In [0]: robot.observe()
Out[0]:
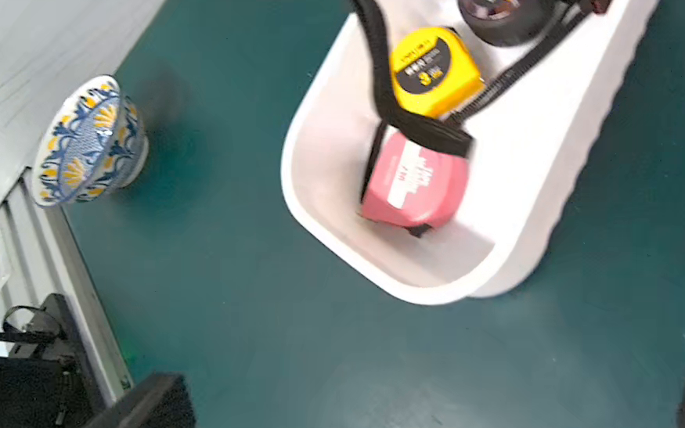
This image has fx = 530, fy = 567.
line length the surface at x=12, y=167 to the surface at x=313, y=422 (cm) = 54.0
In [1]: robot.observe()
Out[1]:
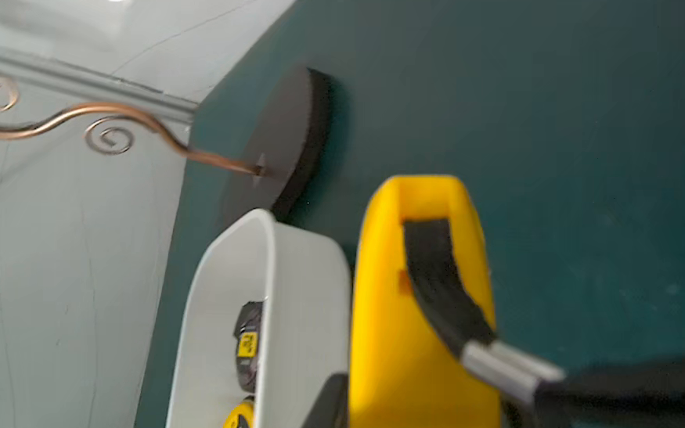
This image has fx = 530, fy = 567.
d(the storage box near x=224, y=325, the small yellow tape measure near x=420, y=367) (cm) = 40.3
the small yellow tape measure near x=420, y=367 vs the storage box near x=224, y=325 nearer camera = small yellow tape measure
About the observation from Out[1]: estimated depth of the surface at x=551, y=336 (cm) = 23.3
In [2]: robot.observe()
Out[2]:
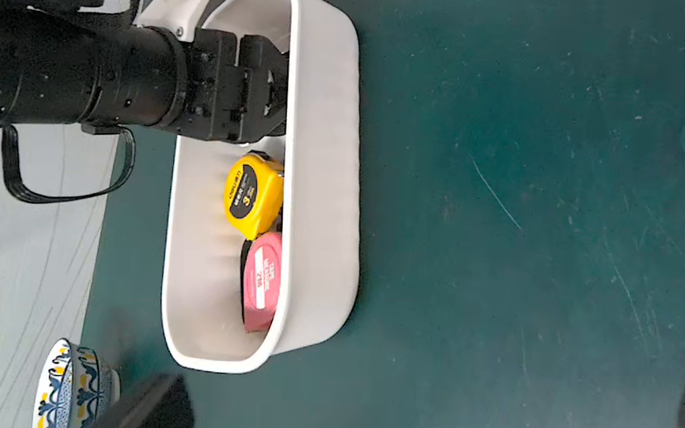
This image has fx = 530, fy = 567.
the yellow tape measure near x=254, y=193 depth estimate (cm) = 42.4
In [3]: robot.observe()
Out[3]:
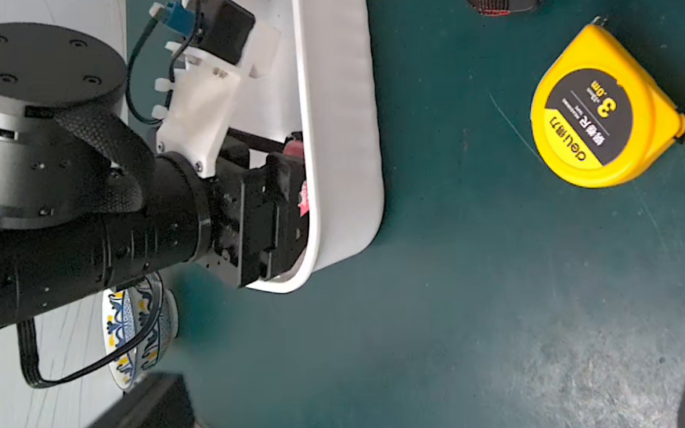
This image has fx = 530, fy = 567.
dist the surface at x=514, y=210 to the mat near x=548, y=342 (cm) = 6.3
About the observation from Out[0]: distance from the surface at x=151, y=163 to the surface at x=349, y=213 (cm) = 27.7
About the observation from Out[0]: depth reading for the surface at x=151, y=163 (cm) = 53.8
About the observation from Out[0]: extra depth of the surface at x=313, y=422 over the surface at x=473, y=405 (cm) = 5.7
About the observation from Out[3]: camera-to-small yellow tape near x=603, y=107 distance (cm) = 20.2
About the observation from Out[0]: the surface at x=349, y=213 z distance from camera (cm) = 33.9
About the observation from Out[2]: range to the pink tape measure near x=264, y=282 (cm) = 40.7
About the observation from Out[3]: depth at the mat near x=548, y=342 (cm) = 26.8
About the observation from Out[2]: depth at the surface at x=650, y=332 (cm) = 21.5
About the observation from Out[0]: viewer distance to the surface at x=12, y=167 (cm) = 69.2
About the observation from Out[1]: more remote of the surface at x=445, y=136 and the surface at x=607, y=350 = surface at x=445, y=136
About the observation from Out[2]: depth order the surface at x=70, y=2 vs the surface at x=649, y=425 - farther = surface at x=70, y=2
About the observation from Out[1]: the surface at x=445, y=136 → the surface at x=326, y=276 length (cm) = 12.1
